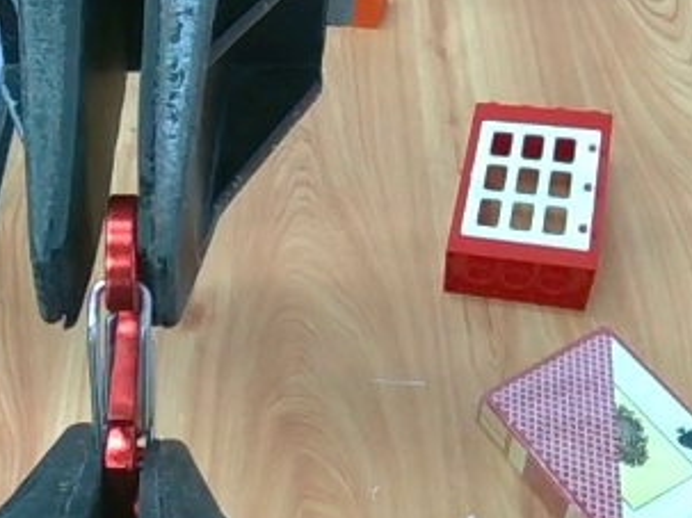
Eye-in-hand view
Depth comparison of the point at (492, 468) and the point at (204, 42): the farther is the point at (492, 468).
Measured in 3D, the distance from the point at (492, 468) to the point at (414, 304) is 4 in.
Comparing the point at (414, 304) with the point at (483, 78), the nearer to the camera is the point at (414, 304).
The depth of the point at (234, 366) is 18 in.
